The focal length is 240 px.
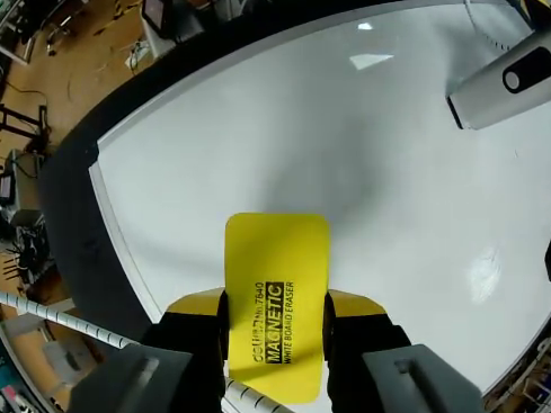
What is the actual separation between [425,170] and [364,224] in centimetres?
7.8

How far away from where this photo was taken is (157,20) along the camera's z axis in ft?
1.998

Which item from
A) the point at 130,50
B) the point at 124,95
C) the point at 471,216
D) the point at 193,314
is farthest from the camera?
the point at 130,50

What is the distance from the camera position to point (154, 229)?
194 mm

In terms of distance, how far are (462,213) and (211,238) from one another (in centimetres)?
23.6

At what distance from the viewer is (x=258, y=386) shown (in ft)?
0.302

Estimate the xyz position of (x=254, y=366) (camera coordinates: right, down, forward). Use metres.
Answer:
(-0.010, 0.076, 0.094)

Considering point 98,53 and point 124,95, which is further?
point 98,53

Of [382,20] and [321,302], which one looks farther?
[382,20]

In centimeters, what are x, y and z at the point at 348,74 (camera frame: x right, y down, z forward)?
(6.8, -12.0, 18.7)

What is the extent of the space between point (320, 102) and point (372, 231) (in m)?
0.118

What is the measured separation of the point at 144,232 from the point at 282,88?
180 millimetres

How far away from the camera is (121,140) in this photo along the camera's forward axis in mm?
198

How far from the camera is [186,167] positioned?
19.4 centimetres

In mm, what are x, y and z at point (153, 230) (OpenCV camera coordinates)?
(-110, 23, 195)

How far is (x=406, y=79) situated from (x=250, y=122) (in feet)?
0.525

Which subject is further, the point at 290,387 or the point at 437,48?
the point at 437,48

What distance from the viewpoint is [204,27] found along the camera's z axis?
0.684 metres

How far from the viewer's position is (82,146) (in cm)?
20.5

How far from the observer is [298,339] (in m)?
0.096

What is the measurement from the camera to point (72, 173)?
205 mm

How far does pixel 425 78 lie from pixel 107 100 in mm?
353

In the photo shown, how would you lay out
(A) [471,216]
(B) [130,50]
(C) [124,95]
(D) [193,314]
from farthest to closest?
(B) [130,50]
(C) [124,95]
(A) [471,216]
(D) [193,314]
